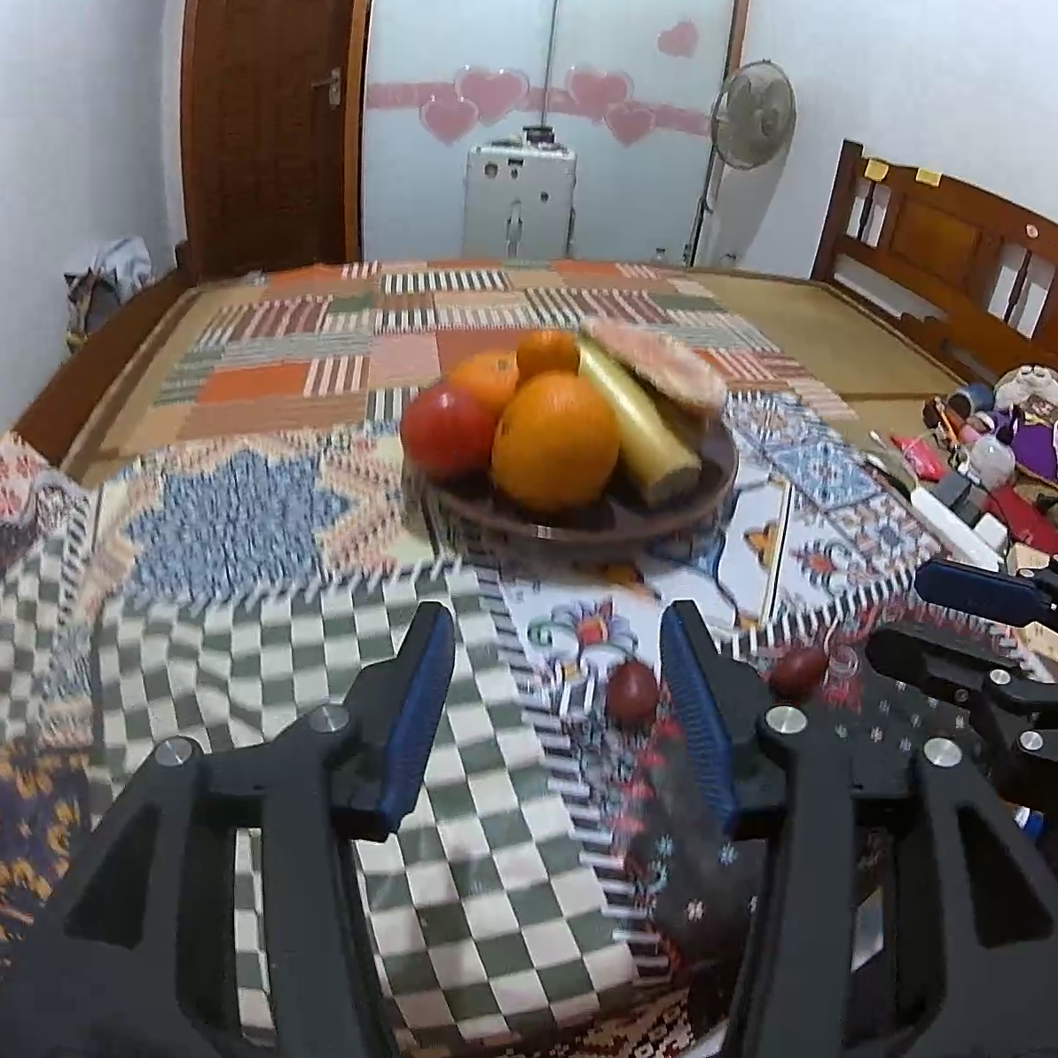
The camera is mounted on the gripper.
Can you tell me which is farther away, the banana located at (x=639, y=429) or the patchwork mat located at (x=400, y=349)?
The patchwork mat
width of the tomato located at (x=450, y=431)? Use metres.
0.049 metres
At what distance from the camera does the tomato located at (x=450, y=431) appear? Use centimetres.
25.6 centimetres
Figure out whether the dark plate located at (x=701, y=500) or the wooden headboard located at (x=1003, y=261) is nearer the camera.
The dark plate
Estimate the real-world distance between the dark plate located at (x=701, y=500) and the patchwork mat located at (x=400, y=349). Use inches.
28.0 inches
